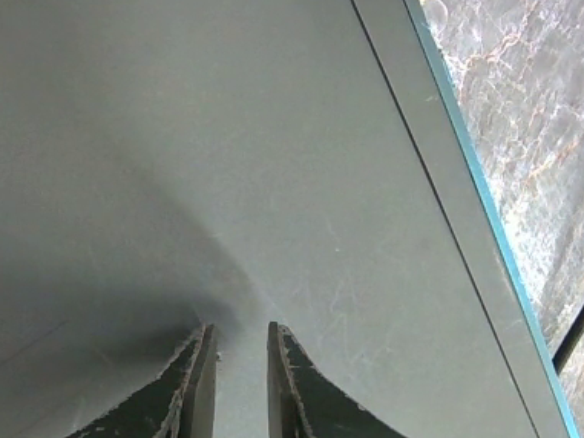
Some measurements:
Camera distance of the spot at pixel (259,126)? Use millimeters. Return JSON. Answer: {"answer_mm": 149}
I'd like the distance from the camera to the spot at pixel (6,9). Use millimeters. Return JSON. Answer: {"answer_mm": 112}
What's the distance from my viewpoint to the spot at pixel (183,365)? Use millimeters. Return JSON. Answer: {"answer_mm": 113}
am i right that the spot at pixel (184,293) is further from camera than the spot at pixel (59,78)
Return JSON. Answer: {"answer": true}
Estimate the camera's range to the spot at pixel (158,209). Use millimeters. Return JSON. Answer: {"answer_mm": 137}
Along the viewing direction, how far away is the spot at pixel (560,245)? Use millimeters. Return JSON. Answer: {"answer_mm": 323}
